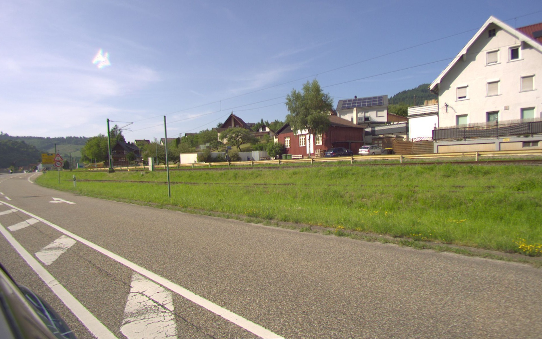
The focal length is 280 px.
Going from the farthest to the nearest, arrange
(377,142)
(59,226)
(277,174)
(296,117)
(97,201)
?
(377,142), (296,117), (277,174), (97,201), (59,226)

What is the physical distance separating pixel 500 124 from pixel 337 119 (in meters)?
28.4

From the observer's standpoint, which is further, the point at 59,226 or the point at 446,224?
the point at 59,226

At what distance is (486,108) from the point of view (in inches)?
1015

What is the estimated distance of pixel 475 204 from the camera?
7.18 meters

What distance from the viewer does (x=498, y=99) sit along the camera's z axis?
25257 mm

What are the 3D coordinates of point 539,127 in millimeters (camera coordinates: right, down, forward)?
(20670, -3010, 21349)

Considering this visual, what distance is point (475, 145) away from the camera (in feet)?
78.4

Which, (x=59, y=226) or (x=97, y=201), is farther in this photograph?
(x=97, y=201)

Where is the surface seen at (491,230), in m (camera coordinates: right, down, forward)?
(4.23, 1.14, 5.29)

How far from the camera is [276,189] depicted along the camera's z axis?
12252 millimetres

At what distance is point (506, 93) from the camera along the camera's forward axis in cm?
2483

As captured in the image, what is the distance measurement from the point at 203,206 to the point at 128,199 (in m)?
6.06

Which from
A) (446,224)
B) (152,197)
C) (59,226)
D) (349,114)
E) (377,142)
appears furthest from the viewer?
(349,114)

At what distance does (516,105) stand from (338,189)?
24136 millimetres

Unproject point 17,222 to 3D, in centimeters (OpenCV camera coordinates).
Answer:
(-797, 169, 902)

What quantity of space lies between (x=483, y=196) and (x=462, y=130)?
20593mm

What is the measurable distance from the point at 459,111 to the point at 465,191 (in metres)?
22.5

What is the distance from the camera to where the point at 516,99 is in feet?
80.1

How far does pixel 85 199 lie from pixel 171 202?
8592 mm

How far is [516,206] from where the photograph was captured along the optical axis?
670 centimetres

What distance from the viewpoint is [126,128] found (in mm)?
43080

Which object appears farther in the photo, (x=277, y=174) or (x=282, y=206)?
(x=277, y=174)
